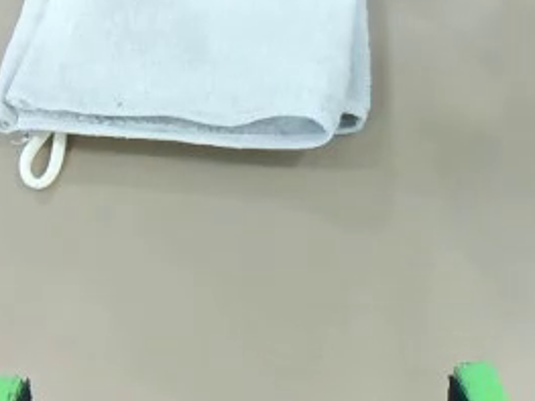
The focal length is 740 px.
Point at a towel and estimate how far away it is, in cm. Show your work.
Location: (192, 5)
Endpoints: (14, 33), (367, 21)
Apparent span = √((367 − 14)² + (33 − 21)²) = 353 px
Real span ≈ 18.9 cm
Depth = focal length × real span / apparent span = 740 × 18.9 / 353 = 39.6 cm
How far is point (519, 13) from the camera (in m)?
0.393
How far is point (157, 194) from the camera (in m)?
0.345
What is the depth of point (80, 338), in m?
0.313
